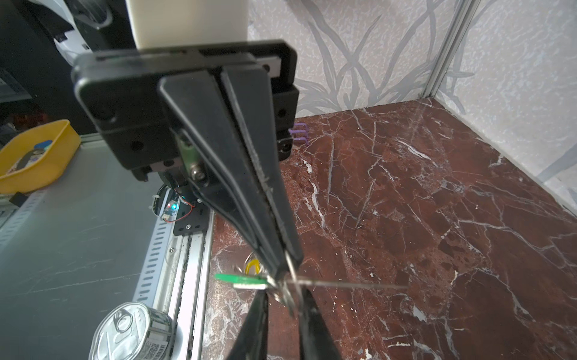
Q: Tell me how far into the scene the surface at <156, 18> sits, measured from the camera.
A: Approximately 84 mm
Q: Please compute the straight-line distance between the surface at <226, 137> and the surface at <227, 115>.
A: Approximately 10 mm
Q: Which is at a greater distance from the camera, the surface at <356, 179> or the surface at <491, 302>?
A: The surface at <356, 179>
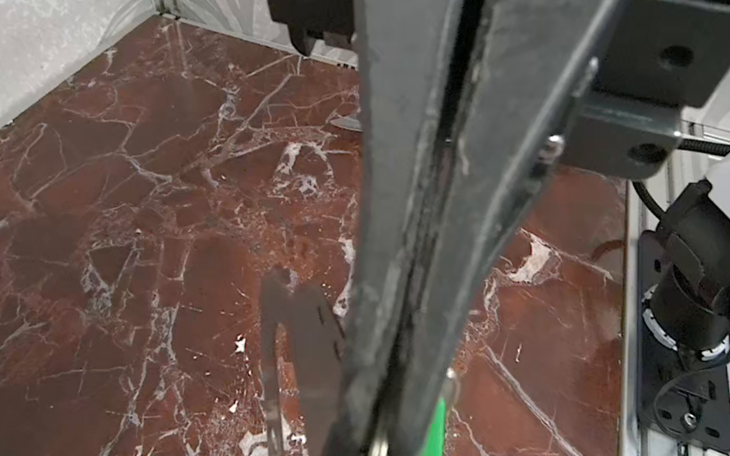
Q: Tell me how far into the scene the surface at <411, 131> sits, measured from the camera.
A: Approximately 80 mm
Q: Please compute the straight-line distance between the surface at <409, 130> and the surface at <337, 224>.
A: Approximately 505 mm
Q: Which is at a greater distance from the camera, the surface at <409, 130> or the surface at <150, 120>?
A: The surface at <150, 120>
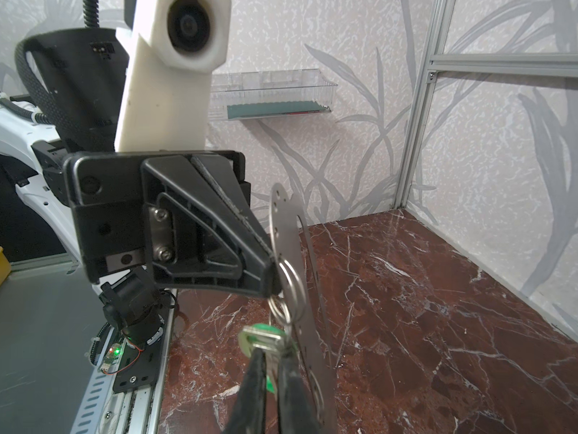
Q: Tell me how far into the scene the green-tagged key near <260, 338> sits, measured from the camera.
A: Approximately 91 mm
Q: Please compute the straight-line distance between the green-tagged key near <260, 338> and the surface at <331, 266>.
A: Approximately 552 mm
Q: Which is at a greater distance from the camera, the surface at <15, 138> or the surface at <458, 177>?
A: The surface at <458, 177>
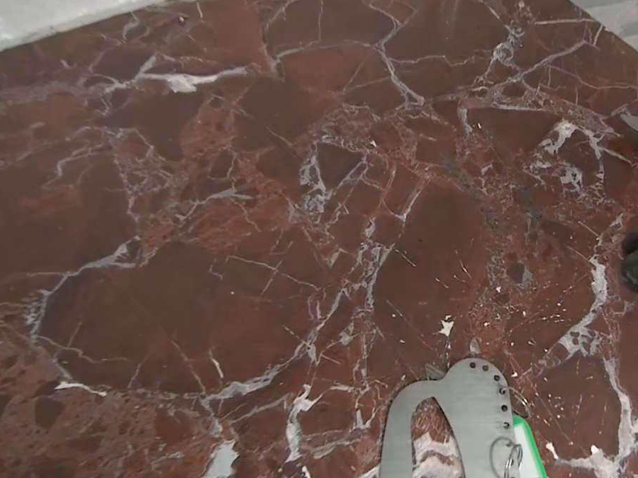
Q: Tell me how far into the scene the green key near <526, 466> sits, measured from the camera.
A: Approximately 264 mm
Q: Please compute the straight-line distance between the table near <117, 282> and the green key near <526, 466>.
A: Approximately 282 mm
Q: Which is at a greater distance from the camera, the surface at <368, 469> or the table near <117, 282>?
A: The table near <117, 282>
